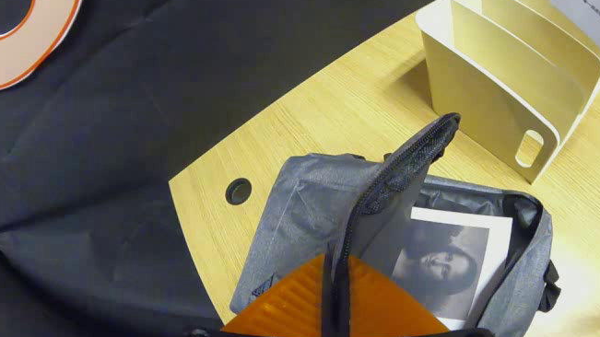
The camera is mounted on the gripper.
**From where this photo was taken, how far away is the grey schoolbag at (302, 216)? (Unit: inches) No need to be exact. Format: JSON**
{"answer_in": 17}

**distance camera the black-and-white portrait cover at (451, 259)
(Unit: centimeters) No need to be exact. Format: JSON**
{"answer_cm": 33}

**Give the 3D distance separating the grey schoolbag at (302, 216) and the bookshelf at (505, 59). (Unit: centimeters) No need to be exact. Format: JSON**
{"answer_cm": 40}

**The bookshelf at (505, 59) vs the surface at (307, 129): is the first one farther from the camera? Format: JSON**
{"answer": false}

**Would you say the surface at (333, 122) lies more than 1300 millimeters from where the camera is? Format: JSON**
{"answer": false}

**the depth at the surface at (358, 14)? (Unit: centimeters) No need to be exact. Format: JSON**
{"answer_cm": 52}

